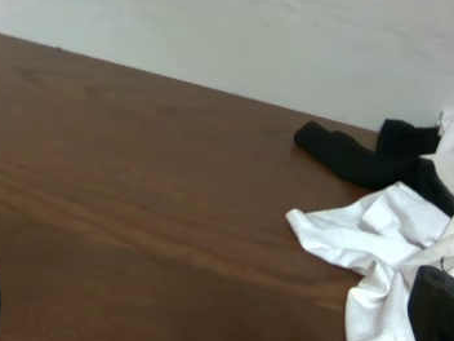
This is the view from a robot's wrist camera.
Are my fingertips within 60 centimetres of the black garment located at (372, 171)? (yes/no) yes
